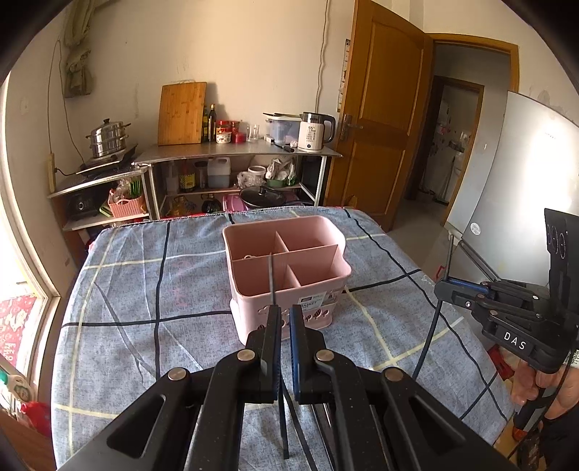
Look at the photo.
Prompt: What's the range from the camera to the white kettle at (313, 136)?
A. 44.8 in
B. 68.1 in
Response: A

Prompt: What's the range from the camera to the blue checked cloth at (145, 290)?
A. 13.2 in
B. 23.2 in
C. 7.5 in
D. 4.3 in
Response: A

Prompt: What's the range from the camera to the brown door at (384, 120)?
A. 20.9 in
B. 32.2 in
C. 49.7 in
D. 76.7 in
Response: C

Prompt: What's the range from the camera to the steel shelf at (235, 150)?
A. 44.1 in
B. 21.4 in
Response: A

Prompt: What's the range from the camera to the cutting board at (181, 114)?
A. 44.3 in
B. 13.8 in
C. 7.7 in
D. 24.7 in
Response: A

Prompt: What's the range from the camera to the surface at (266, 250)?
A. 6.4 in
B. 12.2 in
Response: B

